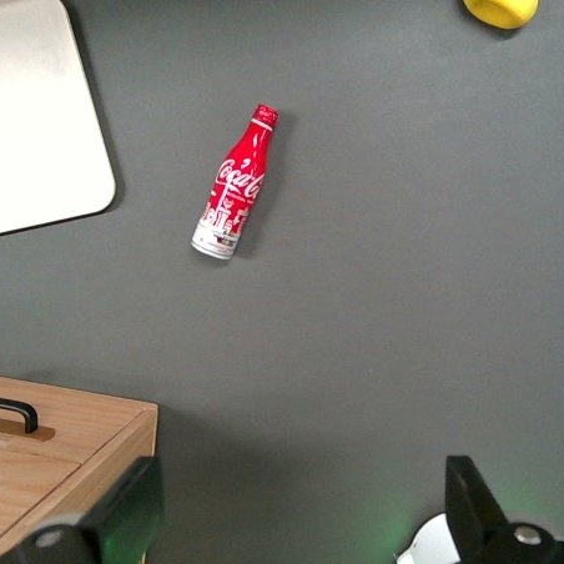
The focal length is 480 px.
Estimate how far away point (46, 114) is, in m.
0.60
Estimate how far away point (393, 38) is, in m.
0.57
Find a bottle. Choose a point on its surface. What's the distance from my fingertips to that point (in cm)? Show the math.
Where the fingertips would meet: at (298, 465), depth ≈ 15.5 cm
Bottle: at (241, 174), depth ≈ 55.7 cm
Ahead = object depth - fingertip depth = 55.7 - 15.5 = 40.2 cm
Right of the fingertips ≈ -9.2 cm
Down from the fingertips ≈ -19.9 cm
Total distance = √(ahead² + right² + down²) = √(40.2² + (-9.2)² + (-19.9)²) = 45.8 cm
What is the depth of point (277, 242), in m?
0.62
